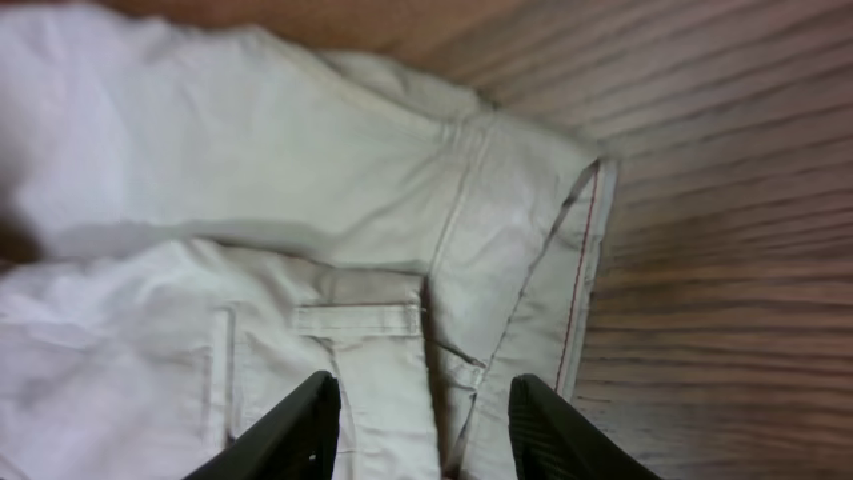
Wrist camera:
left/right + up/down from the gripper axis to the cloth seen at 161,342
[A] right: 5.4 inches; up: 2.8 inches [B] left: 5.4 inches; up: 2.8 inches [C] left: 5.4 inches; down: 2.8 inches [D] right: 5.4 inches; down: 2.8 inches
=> C
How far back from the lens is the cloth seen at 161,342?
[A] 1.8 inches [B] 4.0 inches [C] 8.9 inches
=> C
